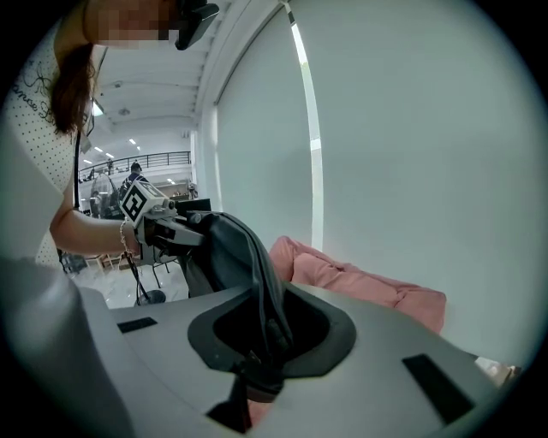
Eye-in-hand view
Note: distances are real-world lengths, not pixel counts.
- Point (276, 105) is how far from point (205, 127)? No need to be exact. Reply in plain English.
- About 1680 mm.
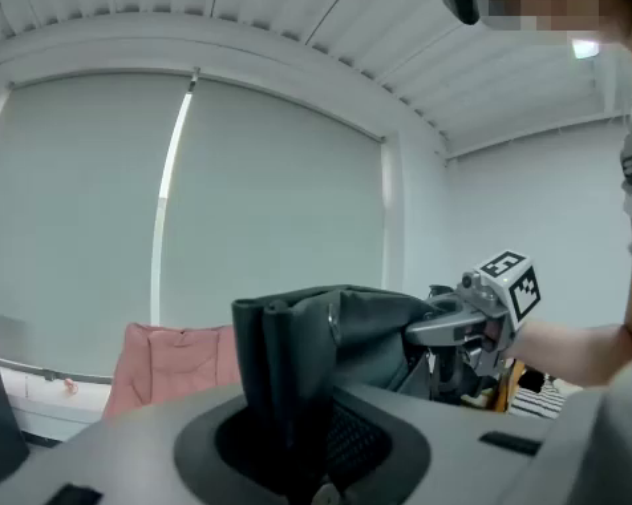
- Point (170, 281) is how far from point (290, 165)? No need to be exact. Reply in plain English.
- About 1124 mm.
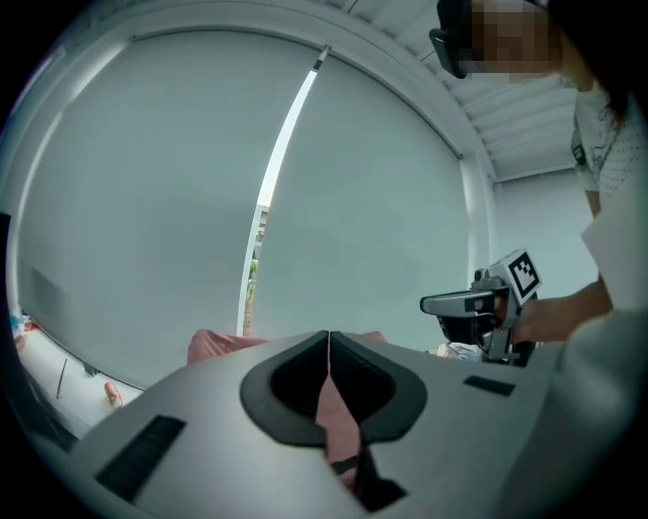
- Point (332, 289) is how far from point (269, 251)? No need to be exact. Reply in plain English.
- About 272 mm.
